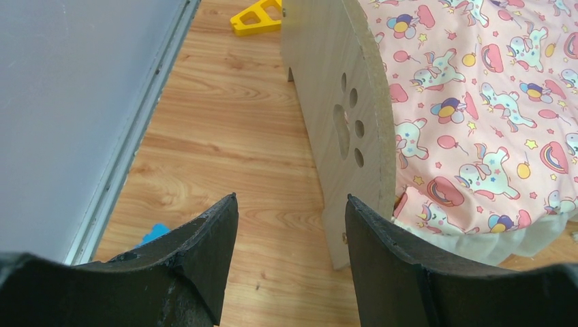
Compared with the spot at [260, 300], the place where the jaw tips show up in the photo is higher.
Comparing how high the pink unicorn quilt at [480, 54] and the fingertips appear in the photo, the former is higher.
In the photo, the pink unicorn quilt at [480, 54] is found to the right of the gripper.
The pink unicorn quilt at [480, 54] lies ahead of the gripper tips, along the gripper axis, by 8.6 in.
